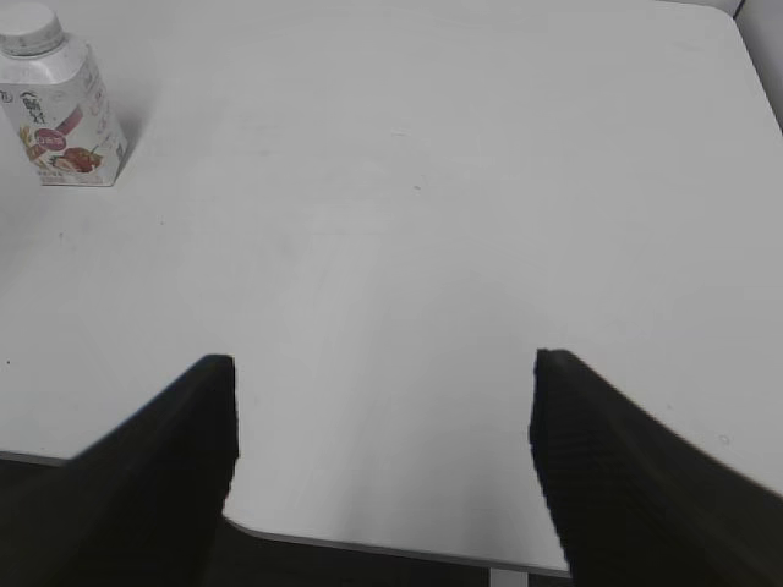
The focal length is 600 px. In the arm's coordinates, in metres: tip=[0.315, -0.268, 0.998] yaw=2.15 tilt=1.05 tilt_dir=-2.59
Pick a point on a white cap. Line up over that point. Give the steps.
White cap: at (31, 31)
Where the gripper would land: below the picture
Offset right in the picture: about -0.211 m
Offset up in the picture: about 0.297 m
Picture right, in the arm's axes = (cos(yaw), sin(yaw)) = (cos(2.15), sin(2.15)) = (-0.547, 0.837)
Picture up, in the arm's axes = (-sin(yaw), cos(yaw)) = (-0.837, -0.547)
Move = offset right * picture right + offset up * picture up = -0.211 * (-0.547, 0.837) + 0.297 * (-0.837, -0.547) = (-0.133, -0.339) m
Target = tip + move = (0.315, -0.268) + (-0.133, -0.339) = (0.182, -0.607) m
Length of the move = sqrt((-0.133)^2 + (-0.339)^2) = 0.364 m
Lined up before moving (within 0.02 m)? 0.364 >= 0.02, so no
